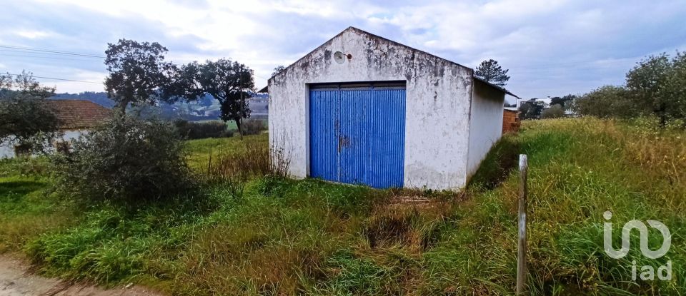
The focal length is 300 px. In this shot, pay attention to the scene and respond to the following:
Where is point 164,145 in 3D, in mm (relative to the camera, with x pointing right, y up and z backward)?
(-3428, 55, -5863)

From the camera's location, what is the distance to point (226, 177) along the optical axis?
7.41 meters

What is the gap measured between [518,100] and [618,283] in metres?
32.0

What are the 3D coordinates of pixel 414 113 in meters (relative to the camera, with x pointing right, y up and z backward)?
(1.49, 0.74, -6.41)

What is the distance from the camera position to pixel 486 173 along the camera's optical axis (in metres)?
6.85

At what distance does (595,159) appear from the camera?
5180 mm

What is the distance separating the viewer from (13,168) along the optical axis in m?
9.37

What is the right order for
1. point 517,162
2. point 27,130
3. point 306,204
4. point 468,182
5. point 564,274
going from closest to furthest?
1. point 564,274
2. point 306,204
3. point 468,182
4. point 517,162
5. point 27,130

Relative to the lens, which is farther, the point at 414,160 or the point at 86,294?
the point at 414,160

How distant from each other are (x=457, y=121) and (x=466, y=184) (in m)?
1.29

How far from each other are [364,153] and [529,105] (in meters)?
40.3

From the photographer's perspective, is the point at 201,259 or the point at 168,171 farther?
the point at 168,171

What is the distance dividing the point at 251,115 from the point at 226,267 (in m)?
34.2

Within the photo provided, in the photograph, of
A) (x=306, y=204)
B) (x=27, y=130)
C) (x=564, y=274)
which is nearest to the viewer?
(x=564, y=274)

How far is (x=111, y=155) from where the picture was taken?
17.4 feet

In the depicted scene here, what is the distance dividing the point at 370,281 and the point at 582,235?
6.63 feet

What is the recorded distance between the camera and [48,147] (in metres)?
8.44

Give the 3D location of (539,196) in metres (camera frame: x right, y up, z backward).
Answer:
(2.46, -0.61, -3.83)

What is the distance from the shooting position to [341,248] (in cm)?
383

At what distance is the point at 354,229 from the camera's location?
4293mm

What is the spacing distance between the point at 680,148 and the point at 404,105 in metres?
4.46

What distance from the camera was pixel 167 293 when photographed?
3426 mm

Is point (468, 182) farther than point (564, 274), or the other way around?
point (468, 182)
